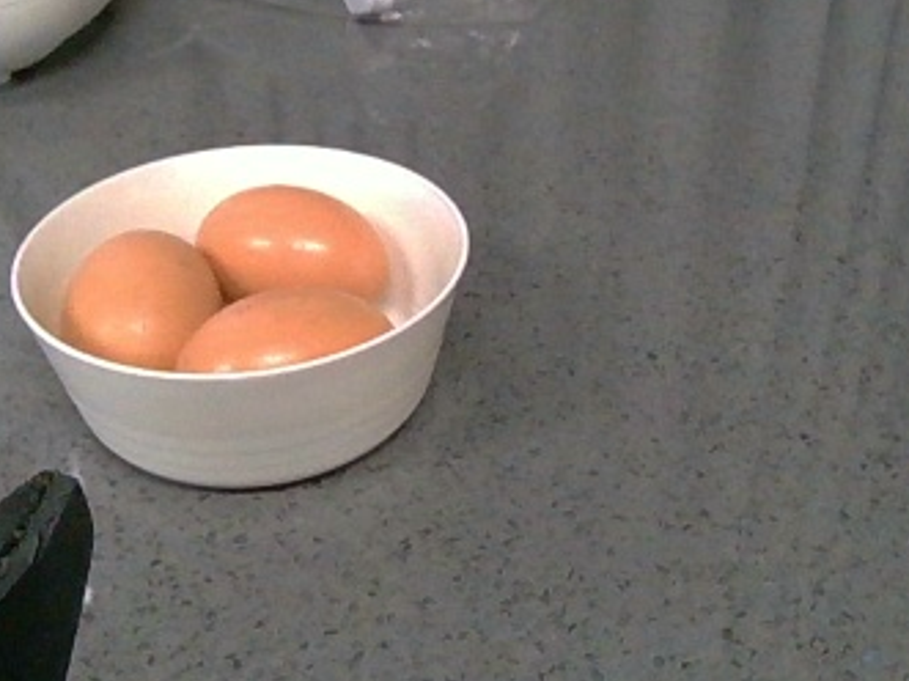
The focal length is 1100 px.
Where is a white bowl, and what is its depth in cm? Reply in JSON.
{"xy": [286, 424], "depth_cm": 25.6}
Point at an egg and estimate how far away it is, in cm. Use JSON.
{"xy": [144, 286], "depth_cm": 28.2}
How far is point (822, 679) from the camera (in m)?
0.23
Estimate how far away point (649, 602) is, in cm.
24.5
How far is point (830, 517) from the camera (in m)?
0.27
